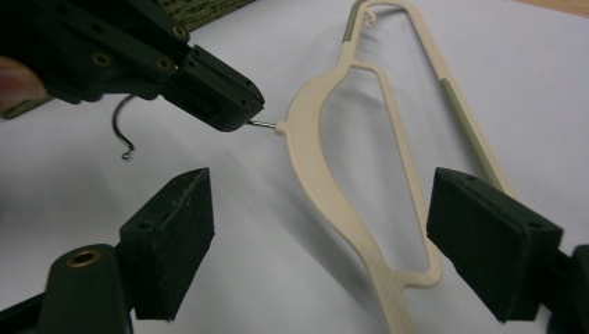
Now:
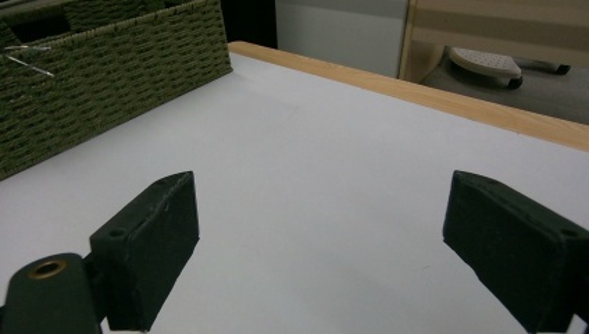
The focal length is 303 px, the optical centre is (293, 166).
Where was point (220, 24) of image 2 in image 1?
out of view
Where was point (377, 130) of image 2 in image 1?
[540, 64]
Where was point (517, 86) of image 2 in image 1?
out of view
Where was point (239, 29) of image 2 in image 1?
out of view
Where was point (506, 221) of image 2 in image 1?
on the gripper
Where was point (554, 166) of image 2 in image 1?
out of view
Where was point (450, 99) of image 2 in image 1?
out of view
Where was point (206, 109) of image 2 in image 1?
[274, 26]
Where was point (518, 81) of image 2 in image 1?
out of view
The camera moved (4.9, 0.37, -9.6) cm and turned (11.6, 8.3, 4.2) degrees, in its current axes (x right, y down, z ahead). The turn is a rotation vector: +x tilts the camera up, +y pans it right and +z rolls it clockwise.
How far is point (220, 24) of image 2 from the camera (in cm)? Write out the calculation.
In image 1: out of view, so can't triangulate
Estimated depth ≈ 47.2 cm
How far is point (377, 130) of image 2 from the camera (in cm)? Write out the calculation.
In image 1: (540, 64)
Lens distortion: small
With the camera's turn undone = (540, 64) rotated by (-11.6, -8.3, -4.2) degrees = (460, 121)
Parallax in x = 460 - 377 = 83 px
Pixels from centre = 460 - 293 = 167 px
Depth = (focal length * move right - pixels from centre * move ahead) / parallax = (303 * 4.9 - 167 * (-9.6)) / 83 = (1484.7 - (-1603.2)) / 83 = 3087.9 / 83 = 37.2 cm
